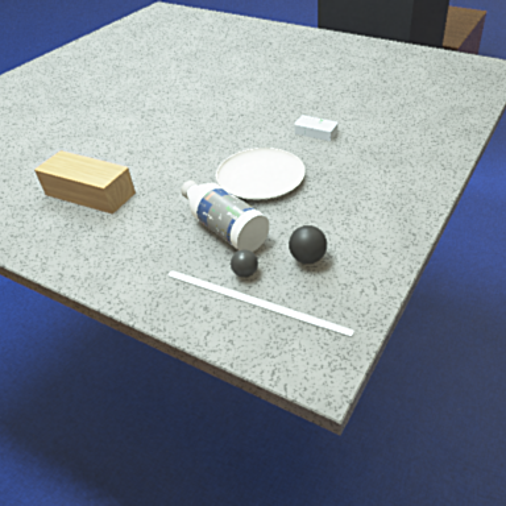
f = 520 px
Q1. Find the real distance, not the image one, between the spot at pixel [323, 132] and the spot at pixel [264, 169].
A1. Around 0.150 m.

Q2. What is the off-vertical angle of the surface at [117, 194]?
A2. Around 0 degrees.

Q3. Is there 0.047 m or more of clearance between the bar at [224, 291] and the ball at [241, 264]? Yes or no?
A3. No.

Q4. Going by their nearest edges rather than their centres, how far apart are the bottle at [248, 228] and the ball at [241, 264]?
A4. Around 0.010 m.

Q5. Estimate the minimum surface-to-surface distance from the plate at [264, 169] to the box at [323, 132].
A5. Around 0.086 m.

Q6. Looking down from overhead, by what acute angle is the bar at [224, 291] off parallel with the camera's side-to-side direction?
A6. Around 28 degrees.

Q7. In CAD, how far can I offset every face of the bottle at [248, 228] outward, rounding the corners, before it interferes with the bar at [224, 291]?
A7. Around 0.065 m.

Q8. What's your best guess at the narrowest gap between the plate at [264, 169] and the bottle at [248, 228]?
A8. Around 0.025 m.

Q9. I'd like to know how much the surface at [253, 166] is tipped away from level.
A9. Around 1 degree.

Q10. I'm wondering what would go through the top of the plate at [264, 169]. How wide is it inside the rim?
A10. Around 0.152 m.

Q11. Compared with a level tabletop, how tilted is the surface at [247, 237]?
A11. Around 90 degrees.

